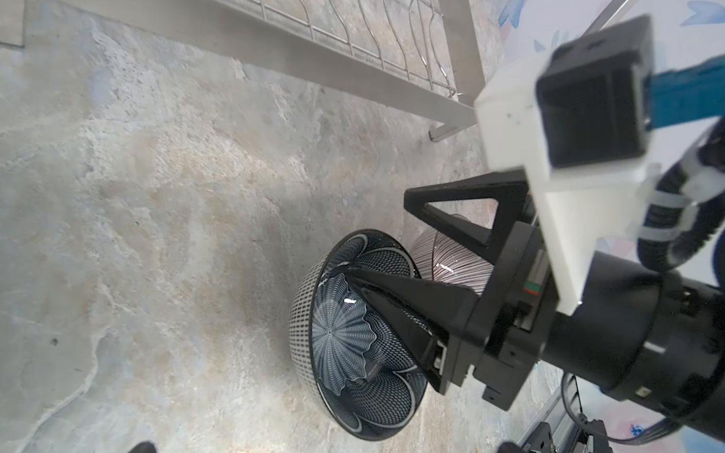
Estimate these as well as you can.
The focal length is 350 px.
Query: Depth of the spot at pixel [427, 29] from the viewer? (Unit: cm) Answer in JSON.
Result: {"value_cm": 47.7}
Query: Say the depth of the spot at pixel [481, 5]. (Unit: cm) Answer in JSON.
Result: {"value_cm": 67.2}
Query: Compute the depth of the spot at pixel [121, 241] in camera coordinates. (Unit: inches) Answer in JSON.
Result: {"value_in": 6.4}
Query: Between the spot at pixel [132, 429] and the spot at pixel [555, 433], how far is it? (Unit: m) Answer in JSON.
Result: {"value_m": 0.611}
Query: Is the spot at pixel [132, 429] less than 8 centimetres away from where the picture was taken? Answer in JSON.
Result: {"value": false}
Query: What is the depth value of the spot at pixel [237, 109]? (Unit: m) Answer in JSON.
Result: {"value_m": 0.231}
